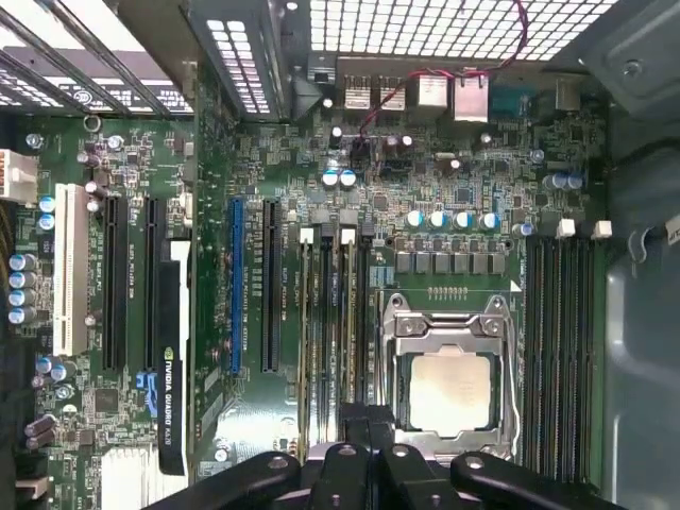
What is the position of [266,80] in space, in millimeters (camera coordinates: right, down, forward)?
(-30, -75, 174)

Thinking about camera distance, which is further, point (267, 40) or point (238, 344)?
point (238, 344)

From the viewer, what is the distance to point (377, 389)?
227 mm

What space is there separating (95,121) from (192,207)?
11.4cm

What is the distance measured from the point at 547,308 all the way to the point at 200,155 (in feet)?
0.64

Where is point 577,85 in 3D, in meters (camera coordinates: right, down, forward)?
(0.122, -0.089, 0.212)

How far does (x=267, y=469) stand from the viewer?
98mm

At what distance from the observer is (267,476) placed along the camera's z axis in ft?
0.31

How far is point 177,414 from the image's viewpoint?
15.5cm

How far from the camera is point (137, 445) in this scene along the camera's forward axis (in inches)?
8.74

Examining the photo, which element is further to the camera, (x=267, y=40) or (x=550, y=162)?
(x=550, y=162)

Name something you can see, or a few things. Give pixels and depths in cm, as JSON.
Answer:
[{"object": "motherboard", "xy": [267, 159], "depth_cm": 22.6}, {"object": "processor socket", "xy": [452, 388], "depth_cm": 22.3}, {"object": "graphics card", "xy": [171, 372], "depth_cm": 15.6}]

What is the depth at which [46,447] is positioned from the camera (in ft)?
0.72

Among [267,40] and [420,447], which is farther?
[420,447]

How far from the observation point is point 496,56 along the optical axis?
192 mm

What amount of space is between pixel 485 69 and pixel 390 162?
0.06 metres

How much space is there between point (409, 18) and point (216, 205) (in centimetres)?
10.8

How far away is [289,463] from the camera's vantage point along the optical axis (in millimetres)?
101
